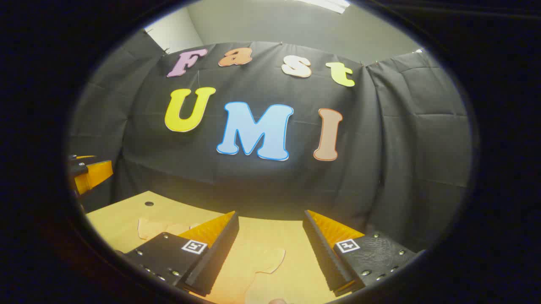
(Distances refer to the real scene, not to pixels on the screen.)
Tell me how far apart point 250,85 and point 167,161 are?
0.669m

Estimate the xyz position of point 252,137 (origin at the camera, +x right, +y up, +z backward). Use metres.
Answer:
(-0.089, 0.100, -0.634)

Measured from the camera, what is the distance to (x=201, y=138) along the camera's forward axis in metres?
0.618

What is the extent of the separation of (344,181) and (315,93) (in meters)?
0.585

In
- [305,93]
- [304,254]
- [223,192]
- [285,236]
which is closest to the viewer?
[304,254]

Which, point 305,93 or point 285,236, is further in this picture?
point 305,93

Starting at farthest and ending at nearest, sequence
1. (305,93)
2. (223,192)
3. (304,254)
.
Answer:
1. (305,93)
2. (223,192)
3. (304,254)

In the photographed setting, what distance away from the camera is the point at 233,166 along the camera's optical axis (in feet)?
2.031

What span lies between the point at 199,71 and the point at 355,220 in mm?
1463

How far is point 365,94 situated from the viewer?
0.646 m

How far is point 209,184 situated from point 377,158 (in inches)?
36.87

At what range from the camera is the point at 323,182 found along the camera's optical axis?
2.127 ft

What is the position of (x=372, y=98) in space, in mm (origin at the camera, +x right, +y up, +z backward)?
(681, 436, -639)

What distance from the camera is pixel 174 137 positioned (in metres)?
0.600

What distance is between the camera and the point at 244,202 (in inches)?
24.12

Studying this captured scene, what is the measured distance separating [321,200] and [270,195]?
0.275 m

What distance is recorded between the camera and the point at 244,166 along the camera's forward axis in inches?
24.51

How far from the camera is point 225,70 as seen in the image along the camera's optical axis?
26.60 inches

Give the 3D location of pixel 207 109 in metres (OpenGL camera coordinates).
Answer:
(-0.347, 0.283, -0.637)

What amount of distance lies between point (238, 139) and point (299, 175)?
0.355 metres

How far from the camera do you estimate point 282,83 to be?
67.3cm

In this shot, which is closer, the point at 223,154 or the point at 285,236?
the point at 285,236
